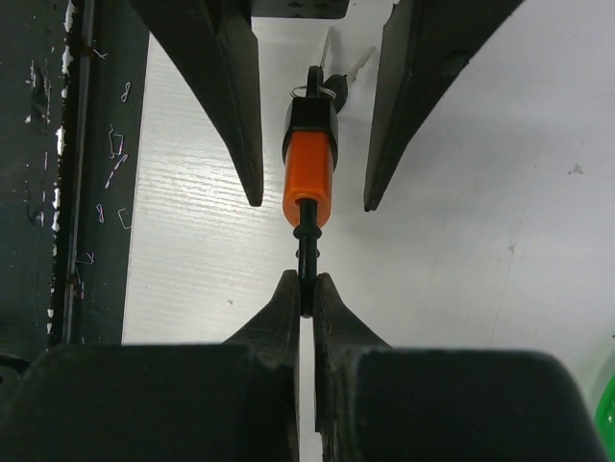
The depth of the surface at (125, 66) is 9 inches.
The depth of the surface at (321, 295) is 5 inches.
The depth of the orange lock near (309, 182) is 6 inches.
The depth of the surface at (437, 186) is 9 inches.
